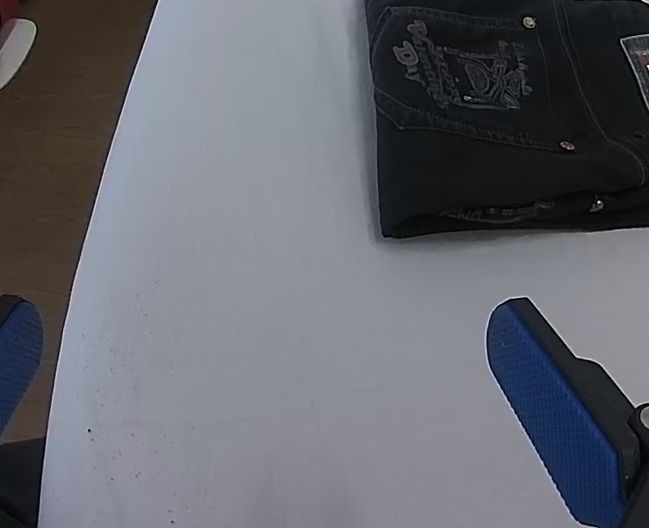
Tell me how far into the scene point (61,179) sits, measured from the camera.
~122.3 centimetres

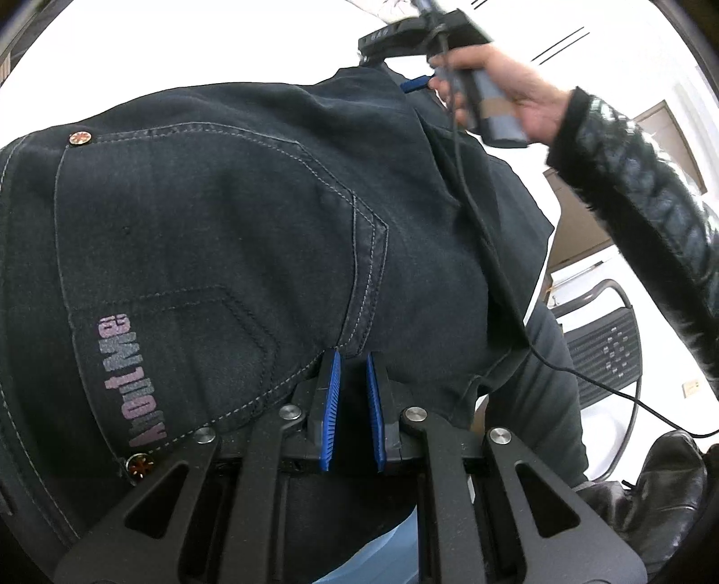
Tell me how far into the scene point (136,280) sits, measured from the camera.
~7.7 centimetres

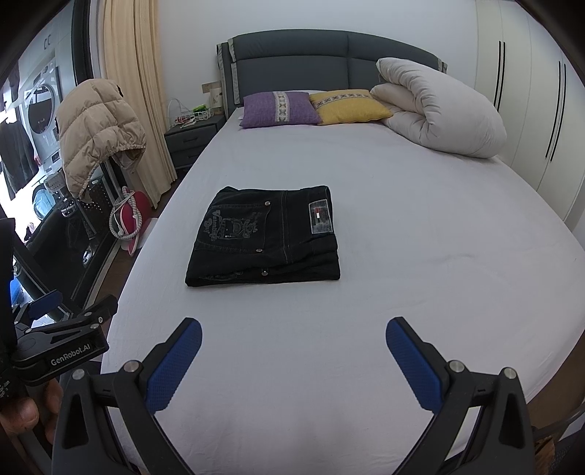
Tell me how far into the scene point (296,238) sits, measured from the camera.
~39.6 centimetres

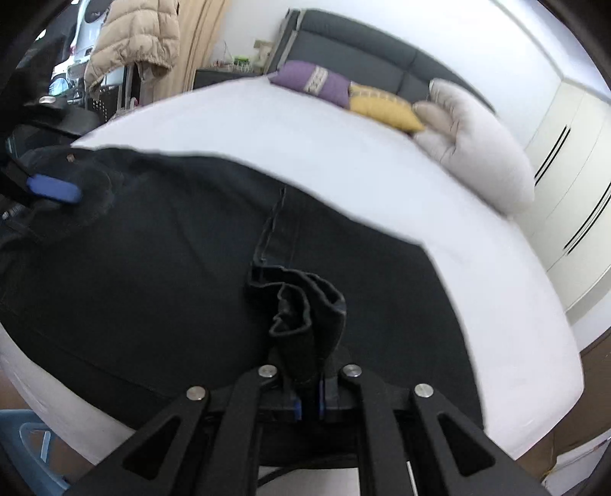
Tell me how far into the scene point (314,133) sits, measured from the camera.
~55.4 centimetres

